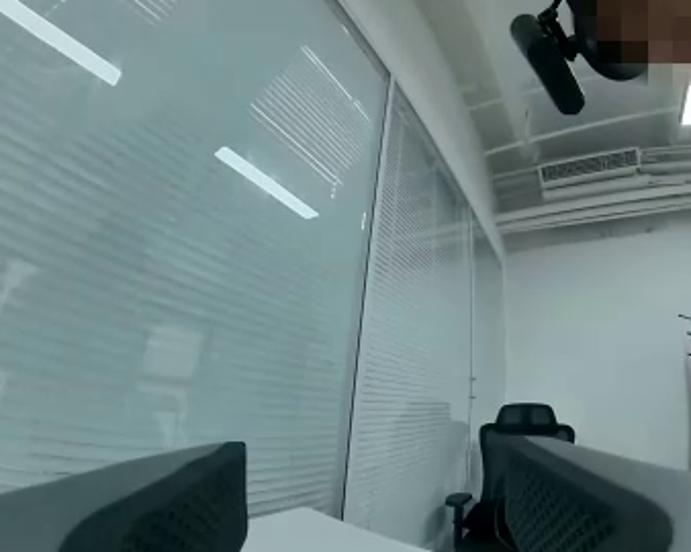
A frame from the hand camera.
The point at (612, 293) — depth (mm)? 2206
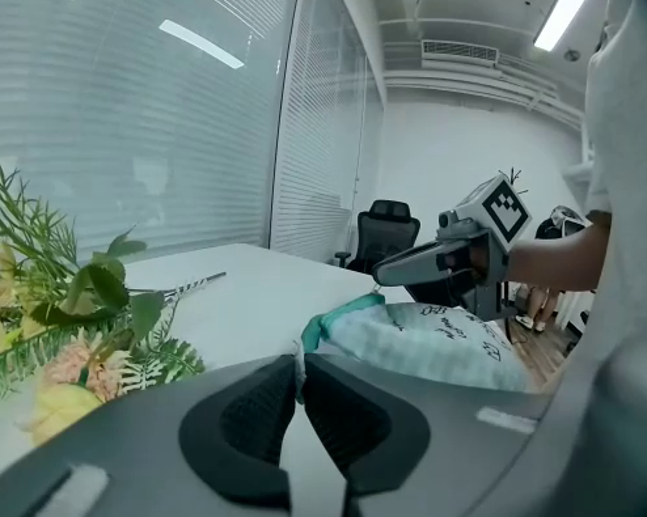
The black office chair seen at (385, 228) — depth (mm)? 1606
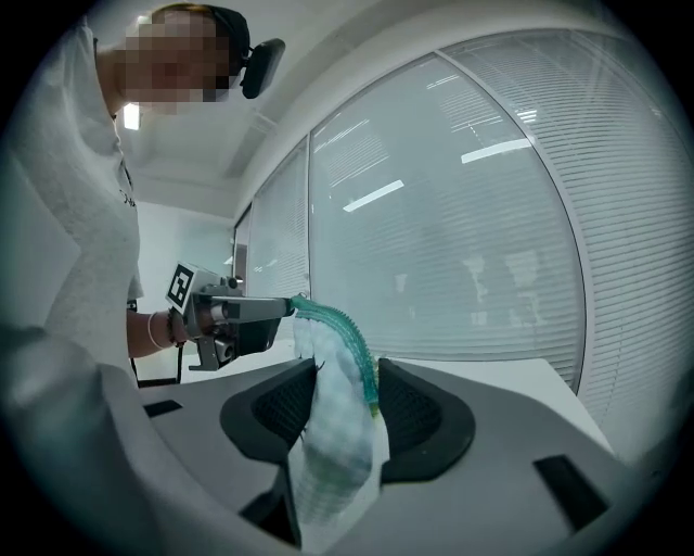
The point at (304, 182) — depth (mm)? 1007
